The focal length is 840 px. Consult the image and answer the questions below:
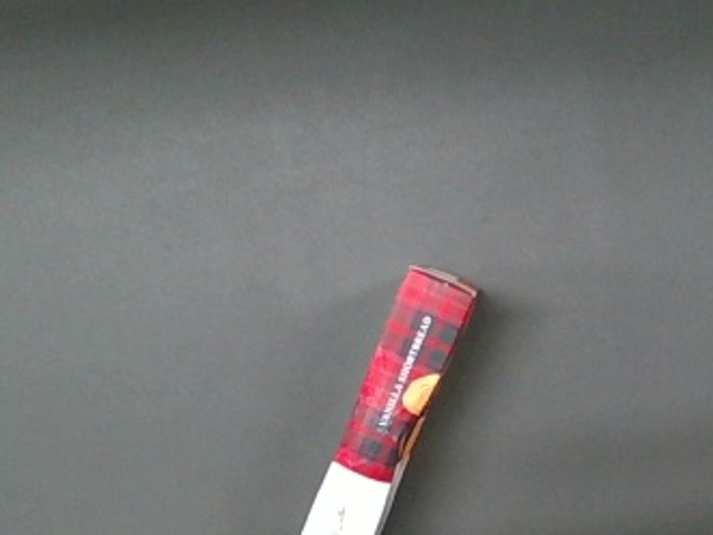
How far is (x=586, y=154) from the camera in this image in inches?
21.20

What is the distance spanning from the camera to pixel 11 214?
0.593 m

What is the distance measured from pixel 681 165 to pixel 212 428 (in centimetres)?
35.7

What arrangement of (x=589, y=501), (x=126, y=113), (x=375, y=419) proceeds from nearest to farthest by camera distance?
(x=375, y=419), (x=589, y=501), (x=126, y=113)

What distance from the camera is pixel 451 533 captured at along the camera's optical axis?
21.72 inches

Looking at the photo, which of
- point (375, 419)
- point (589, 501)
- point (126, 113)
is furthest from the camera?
point (126, 113)

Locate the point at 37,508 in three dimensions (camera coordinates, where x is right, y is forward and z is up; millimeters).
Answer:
(-221, 592, -169)

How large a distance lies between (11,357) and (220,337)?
5.71 inches

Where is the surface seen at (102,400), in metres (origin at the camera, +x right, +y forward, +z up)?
(-0.172, 0.586, -0.092)

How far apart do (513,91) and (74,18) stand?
0.941 feet

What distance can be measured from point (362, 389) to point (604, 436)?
0.172m

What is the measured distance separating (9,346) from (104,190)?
0.125 metres

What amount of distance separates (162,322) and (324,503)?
0.175 meters

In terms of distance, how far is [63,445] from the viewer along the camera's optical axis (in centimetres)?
58.9

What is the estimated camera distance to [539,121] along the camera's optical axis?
54.3 cm

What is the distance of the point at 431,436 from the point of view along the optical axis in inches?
21.92

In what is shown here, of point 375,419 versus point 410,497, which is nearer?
point 375,419

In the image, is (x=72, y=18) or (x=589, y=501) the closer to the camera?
(x=589, y=501)

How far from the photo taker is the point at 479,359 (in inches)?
21.65

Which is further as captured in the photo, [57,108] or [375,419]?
[57,108]

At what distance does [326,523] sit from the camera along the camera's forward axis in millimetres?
484

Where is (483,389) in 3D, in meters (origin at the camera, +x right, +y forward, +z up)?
(0.085, 0.549, -0.082)

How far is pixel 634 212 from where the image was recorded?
0.534 m
